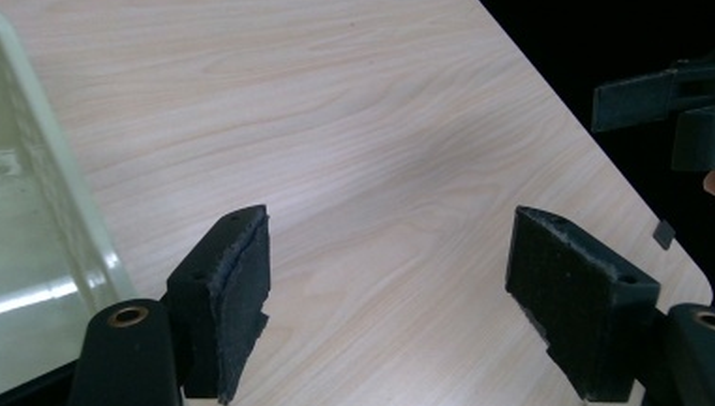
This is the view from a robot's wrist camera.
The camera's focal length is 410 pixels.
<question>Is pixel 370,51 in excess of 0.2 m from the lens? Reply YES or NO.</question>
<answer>YES</answer>
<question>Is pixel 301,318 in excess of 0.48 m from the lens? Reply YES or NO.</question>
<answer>NO</answer>
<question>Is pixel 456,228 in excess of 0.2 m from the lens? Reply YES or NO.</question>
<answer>YES</answer>
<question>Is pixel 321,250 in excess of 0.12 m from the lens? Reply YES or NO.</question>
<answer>YES</answer>
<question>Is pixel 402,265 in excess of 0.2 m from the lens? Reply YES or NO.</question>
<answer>YES</answer>
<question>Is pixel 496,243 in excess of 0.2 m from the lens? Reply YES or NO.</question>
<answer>YES</answer>
